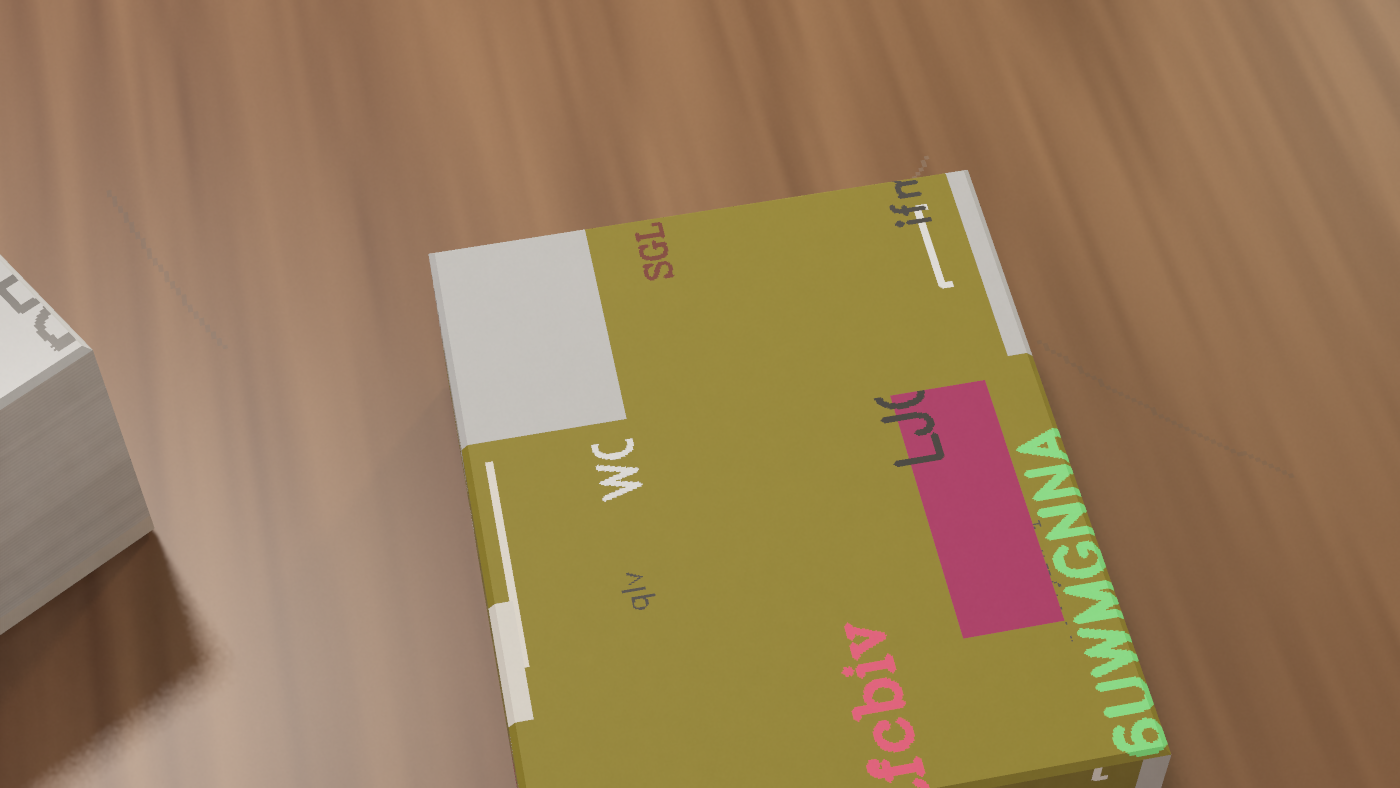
In camera coordinates, the point at x=43, y=474 has a depth of 29.7 cm.
From the viewpoint of this photo, the point at x=986, y=285 is 30.8 cm away.
Of the point at x=835, y=144 and the point at x=602, y=762, the one in front from the camera's view is the point at x=602, y=762.
In this image, the depth of the point at x=149, y=544 is roughly 32.0 cm.
The estimated depth of the point at x=519, y=259 from the camera is 31.1 cm.
In this image, the depth of the point at x=1242, y=240 is roughly 34.9 cm.
